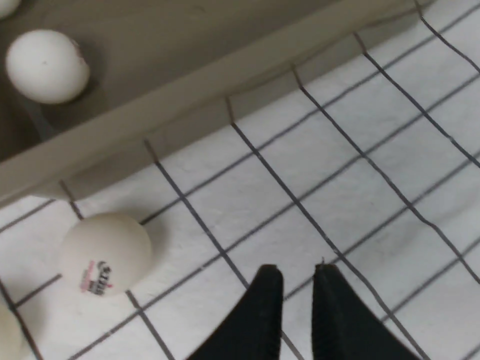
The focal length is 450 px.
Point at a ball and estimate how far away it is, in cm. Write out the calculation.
Location: (46, 66)
Edge pixels: (13, 84), (79, 50)
Size in pixels = √((79 - 13)² + (84 - 50)²) = 74 px
Physical size ≈ 3.7 cm
Depth = focal length × physical size / size in pixels = 450 × 3.7 / 74 = 22.5 cm
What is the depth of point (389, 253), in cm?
23.9
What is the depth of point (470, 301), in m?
0.232
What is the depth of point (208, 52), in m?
0.280
